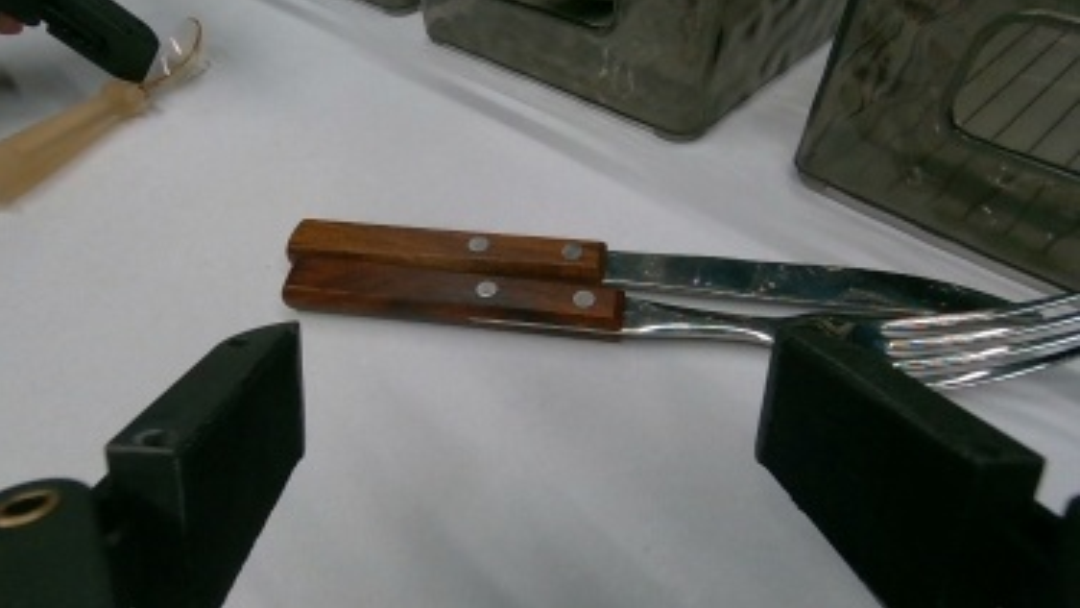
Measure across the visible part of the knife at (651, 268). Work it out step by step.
Physical size ≈ 19.5 cm
Opposite edges: (292, 237), (1006, 300)
Size in the image = √((1006 − 292)² + (300 − 237)²) = 717 px
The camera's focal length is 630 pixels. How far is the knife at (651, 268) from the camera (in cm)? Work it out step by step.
Distance = focal length × physical size / size in the image = 630 × 19.5 / 717 = 17.1 cm
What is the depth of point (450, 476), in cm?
14.7
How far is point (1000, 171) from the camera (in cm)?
15.6
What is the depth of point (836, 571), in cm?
12.3
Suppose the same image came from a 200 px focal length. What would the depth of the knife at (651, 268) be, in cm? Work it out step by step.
Distance = focal length × physical size / size in the image = 200 × 19.5 / 717 = 5.4 cm
